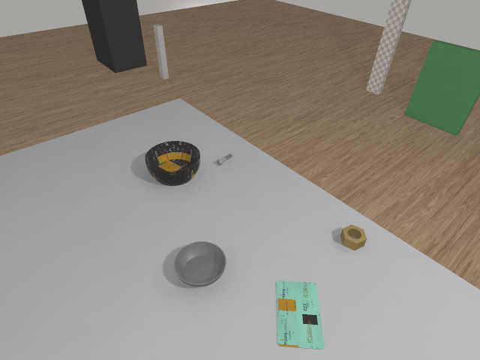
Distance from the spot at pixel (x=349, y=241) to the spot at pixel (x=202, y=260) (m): 0.22 m
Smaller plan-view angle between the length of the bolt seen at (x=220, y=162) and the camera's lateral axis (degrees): 47°
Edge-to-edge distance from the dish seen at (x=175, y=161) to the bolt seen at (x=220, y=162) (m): 0.04 m
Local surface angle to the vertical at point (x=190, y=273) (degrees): 90°
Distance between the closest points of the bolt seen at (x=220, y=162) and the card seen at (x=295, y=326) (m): 0.27 m
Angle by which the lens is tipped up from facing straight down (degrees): 50°
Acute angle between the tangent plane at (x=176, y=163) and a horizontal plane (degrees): 0°
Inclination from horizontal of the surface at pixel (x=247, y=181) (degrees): 0°
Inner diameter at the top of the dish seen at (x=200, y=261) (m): 0.07 m
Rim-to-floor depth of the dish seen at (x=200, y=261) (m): 0.02 m
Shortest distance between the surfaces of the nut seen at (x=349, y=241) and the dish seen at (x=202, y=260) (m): 0.18 m
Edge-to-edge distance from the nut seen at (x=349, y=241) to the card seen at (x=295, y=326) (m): 0.09 m
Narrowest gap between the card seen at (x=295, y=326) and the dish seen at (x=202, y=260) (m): 0.07 m
